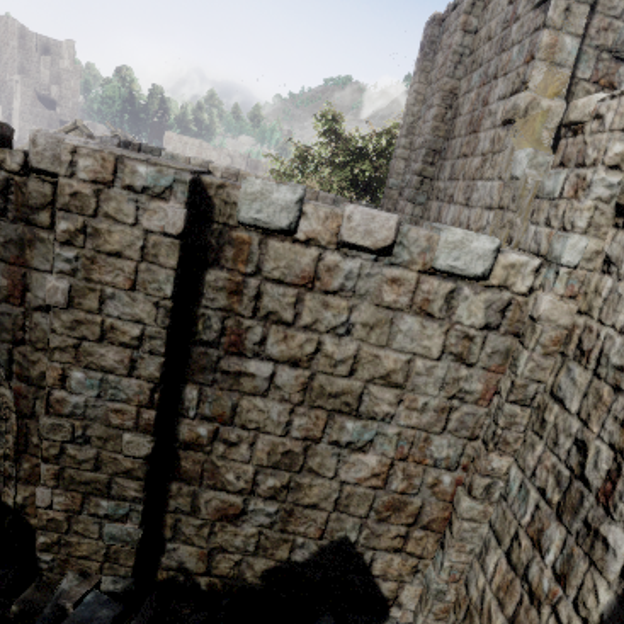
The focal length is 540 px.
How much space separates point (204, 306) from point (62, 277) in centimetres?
153

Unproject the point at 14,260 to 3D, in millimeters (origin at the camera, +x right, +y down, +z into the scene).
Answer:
(-3339, -538, 6233)

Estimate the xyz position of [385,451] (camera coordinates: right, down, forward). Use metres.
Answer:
(0.94, 1.81, 6.84)

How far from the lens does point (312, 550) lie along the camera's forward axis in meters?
7.15

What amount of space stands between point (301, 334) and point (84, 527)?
147 inches

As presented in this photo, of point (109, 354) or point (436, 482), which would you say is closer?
point (109, 354)

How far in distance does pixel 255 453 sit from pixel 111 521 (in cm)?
203

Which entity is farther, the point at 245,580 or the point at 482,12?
the point at 482,12

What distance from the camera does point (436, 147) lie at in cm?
1473

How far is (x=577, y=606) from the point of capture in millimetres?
4608

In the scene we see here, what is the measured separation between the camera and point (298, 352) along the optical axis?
6521 mm

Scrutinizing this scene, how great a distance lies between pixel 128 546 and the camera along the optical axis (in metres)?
6.63

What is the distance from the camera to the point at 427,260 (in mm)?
6322

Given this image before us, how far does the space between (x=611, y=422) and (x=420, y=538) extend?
3297 millimetres

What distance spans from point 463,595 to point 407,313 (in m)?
3.87

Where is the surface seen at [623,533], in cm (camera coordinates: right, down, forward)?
(261, 185, 435)

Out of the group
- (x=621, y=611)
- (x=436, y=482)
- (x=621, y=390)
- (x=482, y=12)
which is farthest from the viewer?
(x=482, y=12)

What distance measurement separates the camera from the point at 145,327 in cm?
606

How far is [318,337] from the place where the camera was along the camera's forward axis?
255 inches

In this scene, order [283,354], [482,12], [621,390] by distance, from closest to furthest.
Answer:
1. [621,390]
2. [283,354]
3. [482,12]

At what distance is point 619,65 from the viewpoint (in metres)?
9.99

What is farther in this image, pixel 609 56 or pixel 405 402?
pixel 609 56

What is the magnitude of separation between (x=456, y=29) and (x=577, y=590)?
1349 centimetres
